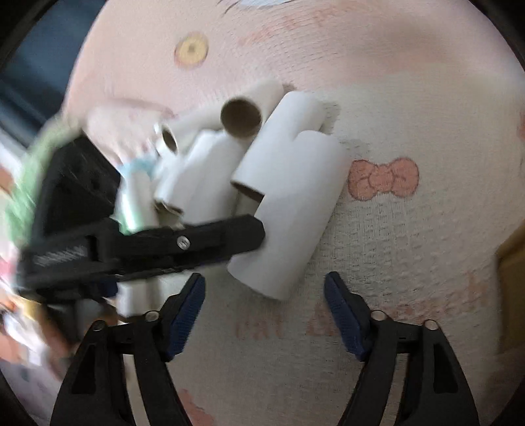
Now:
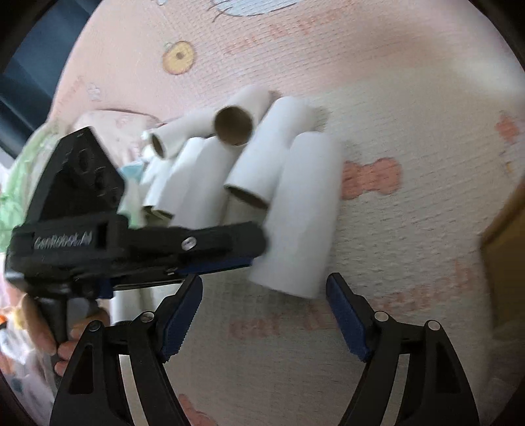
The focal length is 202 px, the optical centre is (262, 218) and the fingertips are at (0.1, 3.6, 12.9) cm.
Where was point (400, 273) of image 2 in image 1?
[411, 284]
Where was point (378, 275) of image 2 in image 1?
[388, 284]
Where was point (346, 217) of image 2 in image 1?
[359, 220]
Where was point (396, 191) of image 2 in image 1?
[412, 195]
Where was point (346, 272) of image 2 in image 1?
[355, 279]
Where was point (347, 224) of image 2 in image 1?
[359, 227]
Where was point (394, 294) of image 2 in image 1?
[403, 306]
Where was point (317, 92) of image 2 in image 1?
[329, 87]
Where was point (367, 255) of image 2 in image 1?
[378, 262]
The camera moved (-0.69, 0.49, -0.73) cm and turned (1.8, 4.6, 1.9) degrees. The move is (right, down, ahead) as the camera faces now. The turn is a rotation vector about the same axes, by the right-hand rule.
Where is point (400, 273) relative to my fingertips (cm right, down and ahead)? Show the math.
Match in image 1: (411, 284)
Lens distortion: too large to triangulate
Depth by eye ≈ 12.2 cm
Right of the camera ≈ 10.5 cm
Down from the camera ≈ 4.2 cm
Offset = (right, down, depth) − fingertips = (10.5, 4.2, 12.2) − (0.1, 3.6, 12.9) = (10.4, 0.6, -0.7) cm
Between the fingers? no
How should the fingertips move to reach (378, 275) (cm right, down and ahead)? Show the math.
Match in image 1: (388, 284)
Lens distortion: too large to triangulate
Depth by eye ≈ 13.1 cm
Right of the camera ≈ 8.9 cm
Down from the camera ≈ 4.3 cm
Offset = (right, down, depth) − fingertips = (8.9, 4.3, 13.1) − (0.1, 3.6, 12.9) = (8.8, 0.7, 0.2) cm
Between the fingers? no
